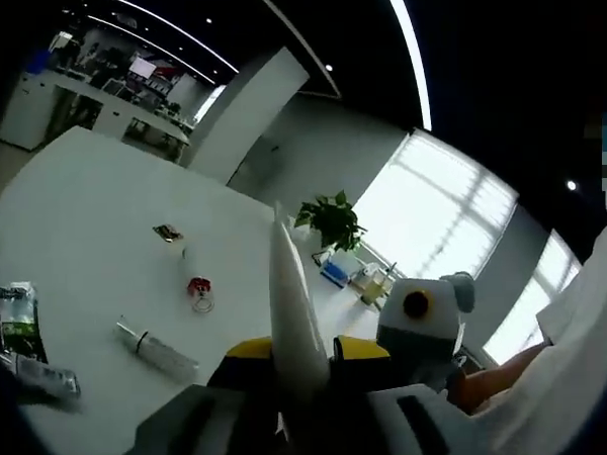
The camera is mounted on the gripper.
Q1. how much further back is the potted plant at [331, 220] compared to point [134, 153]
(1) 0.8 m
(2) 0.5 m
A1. (2)

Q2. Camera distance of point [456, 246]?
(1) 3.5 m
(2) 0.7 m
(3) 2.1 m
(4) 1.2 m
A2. (3)

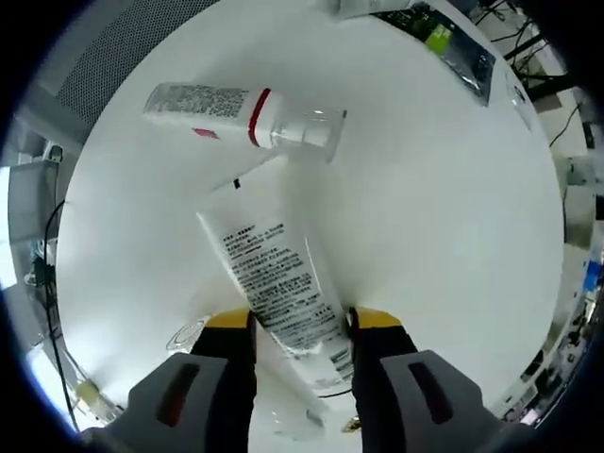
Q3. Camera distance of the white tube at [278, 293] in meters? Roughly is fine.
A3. 0.1 m.

